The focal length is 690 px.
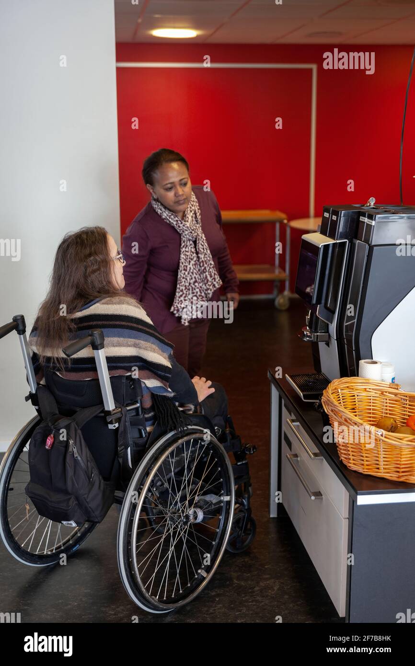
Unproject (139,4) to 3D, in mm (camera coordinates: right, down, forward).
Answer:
(-451, -2170, 4559)

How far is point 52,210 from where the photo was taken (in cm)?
331

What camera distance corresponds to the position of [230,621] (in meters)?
2.25

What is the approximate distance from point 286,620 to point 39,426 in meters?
1.02

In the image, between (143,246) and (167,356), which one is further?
(143,246)

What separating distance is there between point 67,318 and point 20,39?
1.67 m

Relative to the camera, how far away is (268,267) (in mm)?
6949

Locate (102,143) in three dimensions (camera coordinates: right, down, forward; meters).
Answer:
(-0.49, -0.89, 3.25)

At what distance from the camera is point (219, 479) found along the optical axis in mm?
2475

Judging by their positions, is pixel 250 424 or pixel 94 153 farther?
pixel 250 424

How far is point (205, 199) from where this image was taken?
3385 mm

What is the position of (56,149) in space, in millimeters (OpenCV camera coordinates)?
(-710, -863, 3242)

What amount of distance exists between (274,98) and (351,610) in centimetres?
567

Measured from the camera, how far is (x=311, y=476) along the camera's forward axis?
2273 millimetres

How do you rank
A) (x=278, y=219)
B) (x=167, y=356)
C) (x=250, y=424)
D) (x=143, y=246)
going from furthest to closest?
(x=278, y=219) > (x=250, y=424) > (x=143, y=246) > (x=167, y=356)

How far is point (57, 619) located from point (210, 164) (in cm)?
523

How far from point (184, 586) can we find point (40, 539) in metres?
0.65

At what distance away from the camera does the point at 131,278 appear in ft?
10.5

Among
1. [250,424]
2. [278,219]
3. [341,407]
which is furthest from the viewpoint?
[278,219]

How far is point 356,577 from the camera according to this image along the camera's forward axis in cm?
187

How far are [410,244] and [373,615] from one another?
42.4 inches

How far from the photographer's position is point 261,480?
3.28 meters

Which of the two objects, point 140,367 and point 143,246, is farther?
point 143,246
